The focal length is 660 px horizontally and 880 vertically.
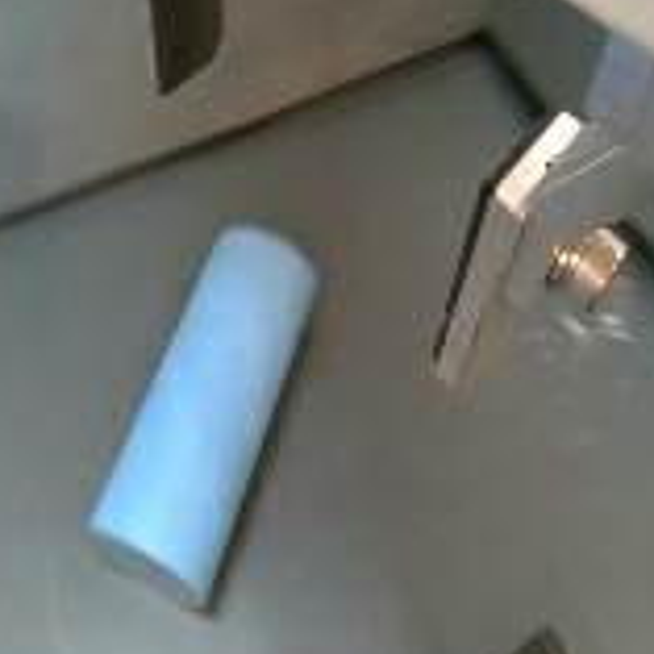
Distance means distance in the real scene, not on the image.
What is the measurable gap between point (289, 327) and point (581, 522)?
11.1 centimetres

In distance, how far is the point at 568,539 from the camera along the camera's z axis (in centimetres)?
22.7

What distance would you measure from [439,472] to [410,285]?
0.209 ft

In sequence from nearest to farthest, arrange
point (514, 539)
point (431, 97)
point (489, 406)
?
point (514, 539) → point (489, 406) → point (431, 97)

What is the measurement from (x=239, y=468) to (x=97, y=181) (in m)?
0.14

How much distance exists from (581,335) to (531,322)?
0.02 metres

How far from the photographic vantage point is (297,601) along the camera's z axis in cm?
21.3

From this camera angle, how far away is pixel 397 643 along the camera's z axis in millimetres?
209

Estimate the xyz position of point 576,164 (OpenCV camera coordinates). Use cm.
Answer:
(3.7, -1.8, 10.1)

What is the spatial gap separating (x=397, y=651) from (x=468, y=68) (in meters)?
0.22

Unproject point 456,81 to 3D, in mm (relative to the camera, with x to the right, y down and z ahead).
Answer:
(64, -92, 330)

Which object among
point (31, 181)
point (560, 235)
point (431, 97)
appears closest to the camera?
point (560, 235)

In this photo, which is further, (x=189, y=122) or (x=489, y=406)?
(x=189, y=122)

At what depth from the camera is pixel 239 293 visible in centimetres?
23.2

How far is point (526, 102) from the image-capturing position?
32.4 centimetres

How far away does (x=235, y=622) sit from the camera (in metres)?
0.21

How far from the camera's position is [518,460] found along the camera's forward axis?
0.24 metres

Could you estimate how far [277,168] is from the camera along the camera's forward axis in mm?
300

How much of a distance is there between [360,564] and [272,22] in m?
0.19

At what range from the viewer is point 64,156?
0.913 ft

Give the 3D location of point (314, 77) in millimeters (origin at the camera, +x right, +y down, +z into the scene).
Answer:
(-6, -89, 310)

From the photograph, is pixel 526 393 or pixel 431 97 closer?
pixel 526 393
